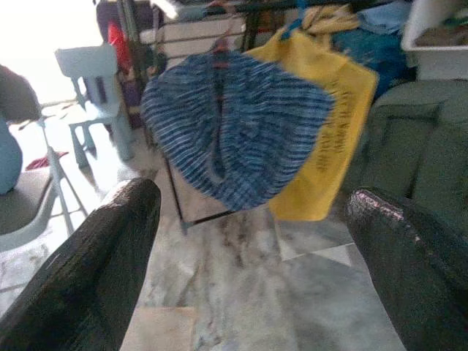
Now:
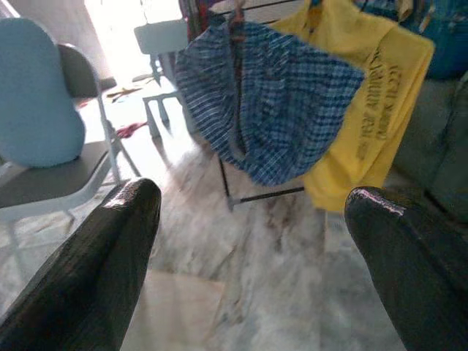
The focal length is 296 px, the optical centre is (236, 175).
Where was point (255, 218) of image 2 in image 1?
[211, 238]
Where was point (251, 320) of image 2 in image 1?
[230, 338]
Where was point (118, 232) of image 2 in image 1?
on the gripper
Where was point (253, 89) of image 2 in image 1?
[233, 112]
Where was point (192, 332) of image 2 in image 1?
out of view
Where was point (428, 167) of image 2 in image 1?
[355, 176]
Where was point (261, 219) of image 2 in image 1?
[217, 238]
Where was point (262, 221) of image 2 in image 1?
[218, 241]
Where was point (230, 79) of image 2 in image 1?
[209, 104]
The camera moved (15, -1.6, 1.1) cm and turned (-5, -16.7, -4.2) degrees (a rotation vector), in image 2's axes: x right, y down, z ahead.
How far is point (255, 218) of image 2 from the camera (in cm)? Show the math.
In image 1: (211, 238)
Lens distortion: small
Corrected for the turn = (211, 238) rotated by (5, 16.7, 4.2) degrees = (294, 213)
Parallax in x = 294 − 255 = 39 px
Pixels from centre = 294 − 236 = 58 px
Depth = (focal length × move right − pixels from centre × move ahead) / parallax = (296 × 15 − 58 × 1.1) / 39 = (4440 − 63.8) / 39 = 4376.2 / 39 = 112.2 cm
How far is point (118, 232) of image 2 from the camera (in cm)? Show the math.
In image 1: it moves with the camera, so can't triangulate
Depth ≈ 6.8 cm
